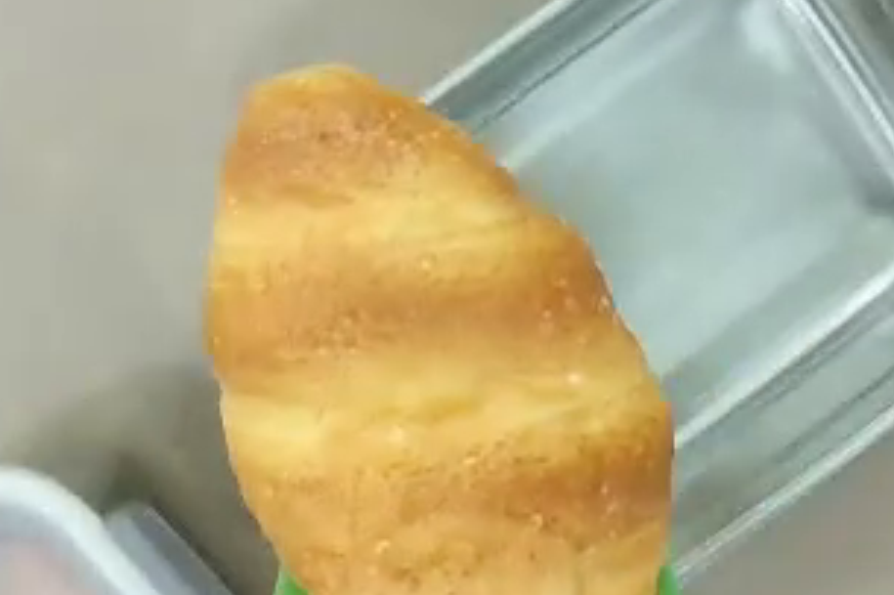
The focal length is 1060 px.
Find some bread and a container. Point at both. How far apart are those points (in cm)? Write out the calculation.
Bread: pixel (449, 429), depth ≈ 10.7 cm
Container: pixel (801, 186), depth ≈ 28.4 cm
Gap in the image plane ≈ 10.2 cm
Depth gap = 28.4 - 10.7 = 17.7 cm
Distance = sqrt(gap in the image plane^2 + depth gap^2) = sqrt(10.2^2 + 17.7^2) = 20.4 cm
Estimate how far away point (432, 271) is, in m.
0.111
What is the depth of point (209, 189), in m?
0.289
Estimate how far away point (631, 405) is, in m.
0.116
